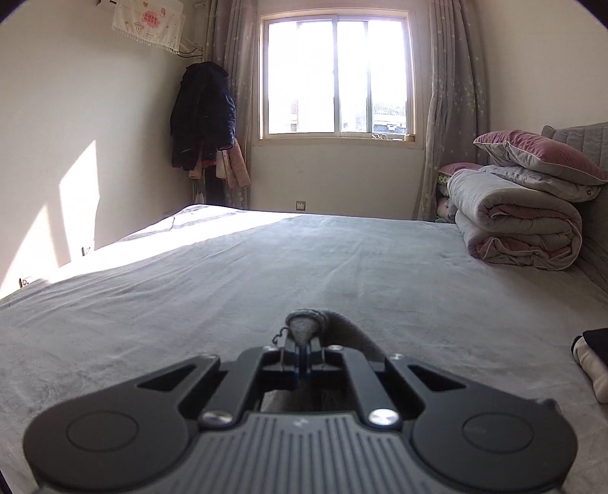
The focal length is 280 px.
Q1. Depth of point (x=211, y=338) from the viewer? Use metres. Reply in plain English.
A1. Point (x=211, y=338) sits about 0.47 meters away.

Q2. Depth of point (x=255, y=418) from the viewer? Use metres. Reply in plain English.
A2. Point (x=255, y=418) sits about 0.06 meters away.

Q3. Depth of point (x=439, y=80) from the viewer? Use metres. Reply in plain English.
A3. Point (x=439, y=80) sits about 1.64 meters away.

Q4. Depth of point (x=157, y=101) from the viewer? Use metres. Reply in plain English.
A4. Point (x=157, y=101) sits about 1.72 meters away.

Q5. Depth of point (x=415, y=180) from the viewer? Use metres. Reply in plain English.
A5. Point (x=415, y=180) sits about 2.10 meters away.

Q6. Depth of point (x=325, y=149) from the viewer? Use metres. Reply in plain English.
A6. Point (x=325, y=149) sits about 2.20 meters away.

